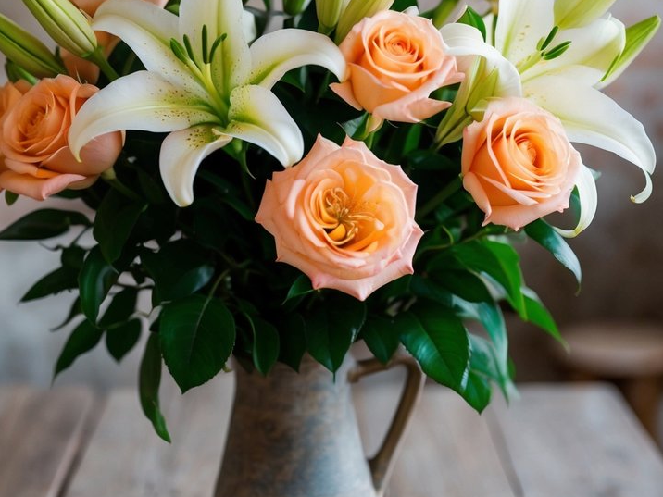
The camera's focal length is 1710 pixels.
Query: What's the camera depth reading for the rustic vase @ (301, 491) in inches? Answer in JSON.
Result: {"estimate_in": 44.1}
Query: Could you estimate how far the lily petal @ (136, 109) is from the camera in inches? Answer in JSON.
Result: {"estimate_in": 38.7}
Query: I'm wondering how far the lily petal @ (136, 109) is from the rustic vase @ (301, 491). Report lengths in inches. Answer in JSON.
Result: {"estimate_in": 11.6}
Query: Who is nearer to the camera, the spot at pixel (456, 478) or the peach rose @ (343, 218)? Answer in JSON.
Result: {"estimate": "peach rose @ (343, 218)"}
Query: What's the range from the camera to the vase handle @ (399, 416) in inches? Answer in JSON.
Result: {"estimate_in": 45.8}
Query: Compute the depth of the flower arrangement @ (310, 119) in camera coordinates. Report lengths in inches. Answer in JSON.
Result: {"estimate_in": 40.7}
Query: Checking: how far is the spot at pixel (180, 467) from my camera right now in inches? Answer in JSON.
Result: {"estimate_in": 56.5}
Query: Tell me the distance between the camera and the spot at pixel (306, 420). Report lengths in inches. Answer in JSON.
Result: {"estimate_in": 44.3}
